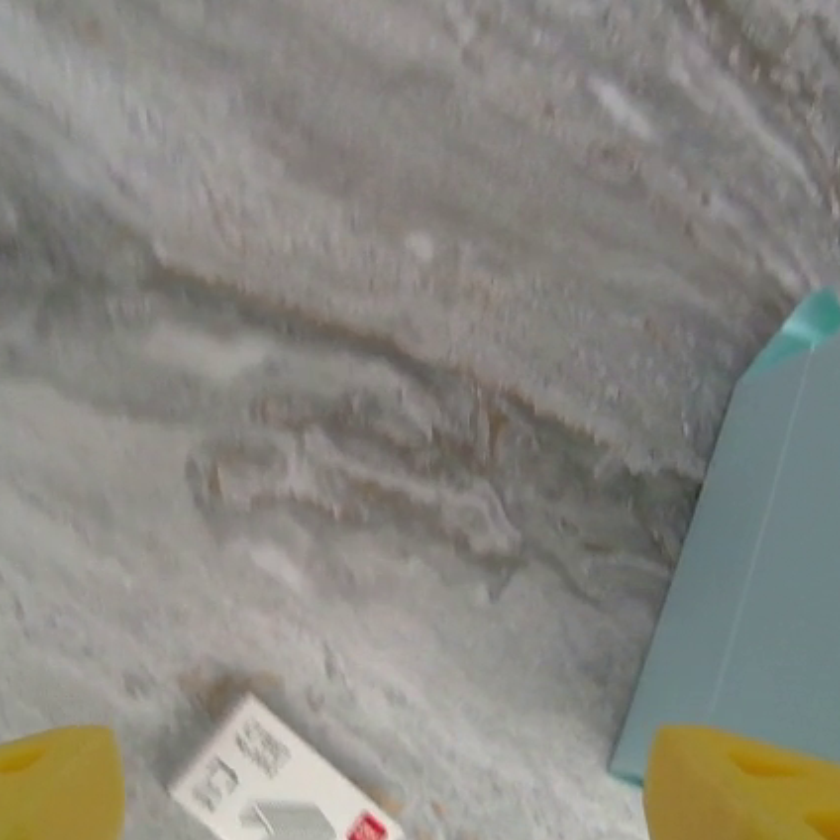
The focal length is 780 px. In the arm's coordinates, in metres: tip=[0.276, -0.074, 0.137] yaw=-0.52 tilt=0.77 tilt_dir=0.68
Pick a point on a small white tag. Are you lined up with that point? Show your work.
Small white tag: pixel (284, 809)
Going straight down, the gripper lands at: (235, 726)
Error right in the picture ≈ 0.013 m
Error up in the picture ≈ -0.020 m
Picture right, in the arm's axes = (cos(yaw), sin(yaw)) = (cos(-0.52), sin(-0.52)) = (0.868, -0.497)
Picture up, in the arm's axes = (-sin(yaw), cos(yaw)) = (0.497, 0.868)
Move = error right × picture right + error up × picture up = 0.013 × (0.868, -0.497) + (-0.020) × (0.497, 0.868) = (0.001, -0.024) m
Target = tip + move = (0.276, -0.074) + (0.001, -0.024) = (0.277, -0.098) m
Distance to move = √(0.001² + (-0.024)²) = 0.024 m
Lined up (within 0.02 m)? 0.024 ≥ 0.02, so no
